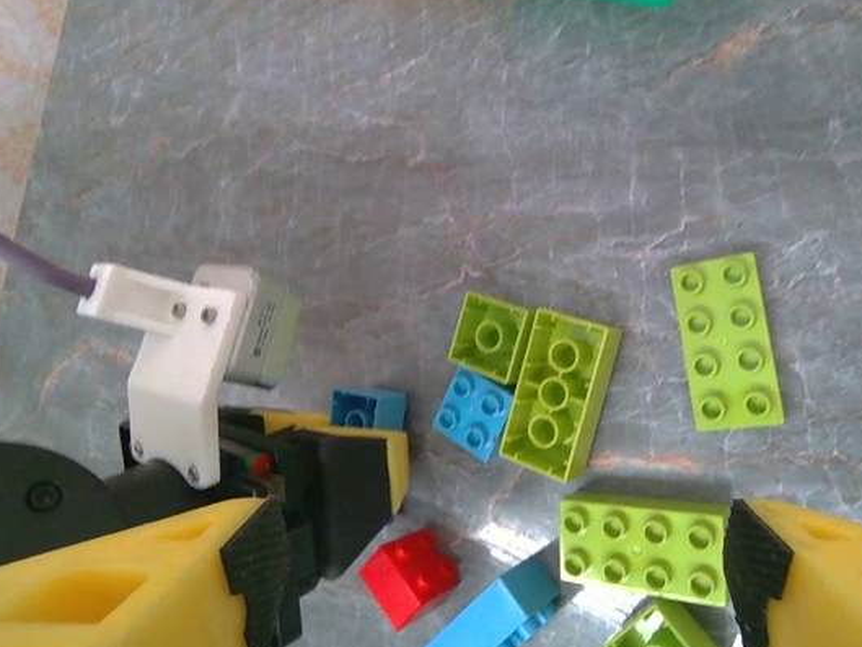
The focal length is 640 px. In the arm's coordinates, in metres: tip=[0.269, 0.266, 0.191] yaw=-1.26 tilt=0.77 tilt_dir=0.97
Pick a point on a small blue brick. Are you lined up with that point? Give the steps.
Small blue brick: at (515, 607)
Where the gripper would land if it went straight down: (730, 431)
Offset right in the image: about -0.078 m
Offset up in the image: about -0.069 m
Image right, in the arm's axes = (cos(yaw), sin(yaw)) = (cos(-1.26), sin(-1.26)) = (0.306, -0.952)
Image up, in the arm's axes = (-sin(yaw), cos(yaw)) = (0.952, 0.306)
Move = offset right * image right + offset up * image up = -0.078 * (0.306, -0.952) + (-0.069) * (0.952, 0.306) = (-0.090, 0.053) m
Target = tip + move = (0.269, 0.266) + (-0.090, 0.053) = (0.179, 0.319) m
Distance to move = sqrt((-0.090)^2 + 0.053^2) = 0.104 m
Lined up (within 0.02 m)? 0.104 >= 0.02, so no
